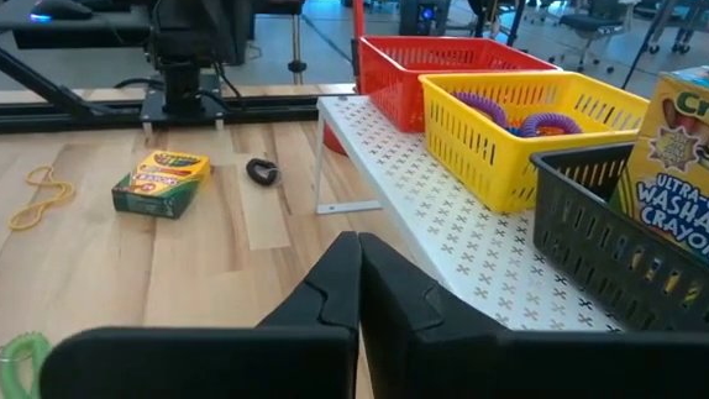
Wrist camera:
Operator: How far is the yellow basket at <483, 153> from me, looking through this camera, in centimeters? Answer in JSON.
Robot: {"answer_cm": 24.1}
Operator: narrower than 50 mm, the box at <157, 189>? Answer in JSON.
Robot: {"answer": false}
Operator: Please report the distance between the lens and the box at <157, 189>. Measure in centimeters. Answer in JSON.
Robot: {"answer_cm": 43.6}
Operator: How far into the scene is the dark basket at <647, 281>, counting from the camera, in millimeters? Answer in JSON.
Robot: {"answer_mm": 157}
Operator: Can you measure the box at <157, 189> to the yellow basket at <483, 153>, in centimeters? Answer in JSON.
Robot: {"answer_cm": 34.1}
